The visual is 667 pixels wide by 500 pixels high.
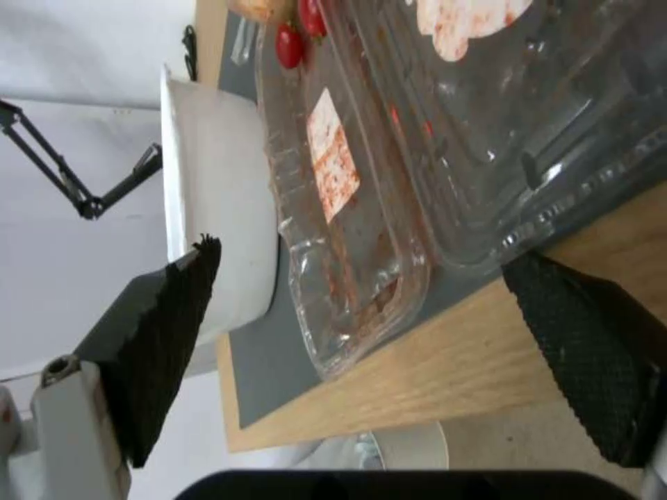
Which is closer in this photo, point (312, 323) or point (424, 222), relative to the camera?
point (424, 222)

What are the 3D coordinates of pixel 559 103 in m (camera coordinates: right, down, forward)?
(0.072, -0.035, 0.107)

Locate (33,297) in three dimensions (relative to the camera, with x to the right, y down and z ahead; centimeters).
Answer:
(-83.3, 10.3, 92.1)

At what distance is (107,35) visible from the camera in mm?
737

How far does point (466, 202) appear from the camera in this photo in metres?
0.137

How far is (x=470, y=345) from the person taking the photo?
144 millimetres

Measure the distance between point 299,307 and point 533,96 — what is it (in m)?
0.140

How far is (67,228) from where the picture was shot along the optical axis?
102.8cm

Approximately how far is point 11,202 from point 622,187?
1.272m

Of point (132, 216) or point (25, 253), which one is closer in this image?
point (25, 253)

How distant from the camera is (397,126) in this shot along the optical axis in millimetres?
156

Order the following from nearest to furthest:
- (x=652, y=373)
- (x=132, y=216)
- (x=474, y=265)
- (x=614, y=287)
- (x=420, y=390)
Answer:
(x=652, y=373), (x=614, y=287), (x=474, y=265), (x=420, y=390), (x=132, y=216)

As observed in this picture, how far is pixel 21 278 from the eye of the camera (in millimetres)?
926

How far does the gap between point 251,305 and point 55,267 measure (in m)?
0.981

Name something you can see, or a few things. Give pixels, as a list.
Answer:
- tray (389, 160)

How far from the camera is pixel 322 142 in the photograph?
0.213m

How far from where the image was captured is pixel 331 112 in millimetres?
206

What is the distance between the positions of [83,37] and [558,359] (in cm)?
94.8
